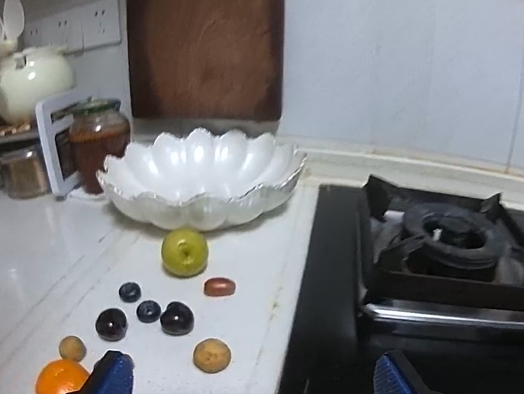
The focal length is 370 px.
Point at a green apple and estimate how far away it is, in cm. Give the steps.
Location: (184, 251)
Edges: (184, 227), (184, 277)
Apparent size = 277 - 227 = 50 px
True size ≈ 5.0 cm
Distance = focal length × true size / apparent size = 370 × 5.0 / 50 = 37.0 cm
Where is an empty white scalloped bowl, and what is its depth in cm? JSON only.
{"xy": [204, 180], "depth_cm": 57.8}
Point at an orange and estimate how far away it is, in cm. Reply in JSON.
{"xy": [60, 382], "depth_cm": 21.5}
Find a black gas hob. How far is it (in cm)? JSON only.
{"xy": [458, 258], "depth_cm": 31.2}
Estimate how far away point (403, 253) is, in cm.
30.6
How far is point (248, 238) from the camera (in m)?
0.441
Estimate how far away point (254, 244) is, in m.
0.426
